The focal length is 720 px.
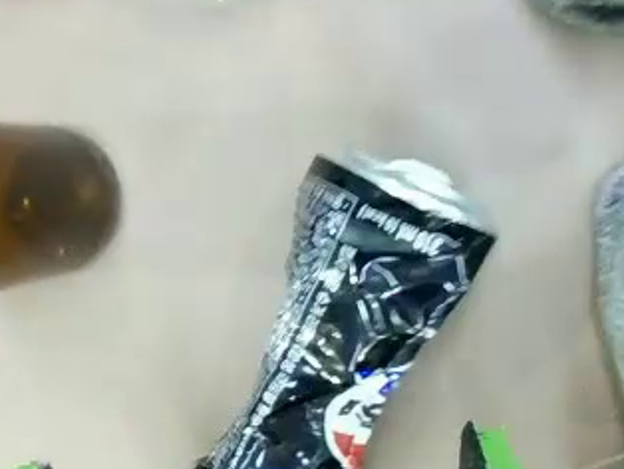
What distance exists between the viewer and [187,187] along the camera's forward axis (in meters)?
0.244

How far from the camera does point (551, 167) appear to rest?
0.726ft

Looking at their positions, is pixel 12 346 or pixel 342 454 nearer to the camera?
pixel 342 454

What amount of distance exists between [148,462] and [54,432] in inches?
1.61

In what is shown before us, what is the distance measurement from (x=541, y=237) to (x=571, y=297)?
22 mm

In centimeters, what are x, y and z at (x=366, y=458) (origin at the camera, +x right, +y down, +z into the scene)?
(2.0, 7.6, 24.0)

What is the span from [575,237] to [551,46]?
2.40 inches

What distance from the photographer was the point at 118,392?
25.5 cm

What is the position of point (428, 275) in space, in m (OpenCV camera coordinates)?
(0.030, 0.010, 0.182)

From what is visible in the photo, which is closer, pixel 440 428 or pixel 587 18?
pixel 587 18

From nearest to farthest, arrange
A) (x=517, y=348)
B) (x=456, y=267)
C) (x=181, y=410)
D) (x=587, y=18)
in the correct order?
(x=456, y=267), (x=587, y=18), (x=517, y=348), (x=181, y=410)

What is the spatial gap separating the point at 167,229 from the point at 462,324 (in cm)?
10.5

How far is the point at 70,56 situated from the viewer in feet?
0.813

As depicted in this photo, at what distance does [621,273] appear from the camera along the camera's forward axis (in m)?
0.189

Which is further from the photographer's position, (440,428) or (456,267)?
(440,428)

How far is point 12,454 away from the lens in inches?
10.51

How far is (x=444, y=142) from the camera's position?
0.745ft

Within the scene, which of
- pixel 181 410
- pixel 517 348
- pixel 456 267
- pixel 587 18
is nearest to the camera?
pixel 456 267

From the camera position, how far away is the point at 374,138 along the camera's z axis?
0.231 meters

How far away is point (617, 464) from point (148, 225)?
0.183 m

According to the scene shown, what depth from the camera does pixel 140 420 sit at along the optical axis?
25.4 centimetres

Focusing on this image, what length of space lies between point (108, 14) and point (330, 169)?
0.375 ft

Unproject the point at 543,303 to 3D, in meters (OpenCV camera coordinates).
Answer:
(0.075, 0.021, 0.225)
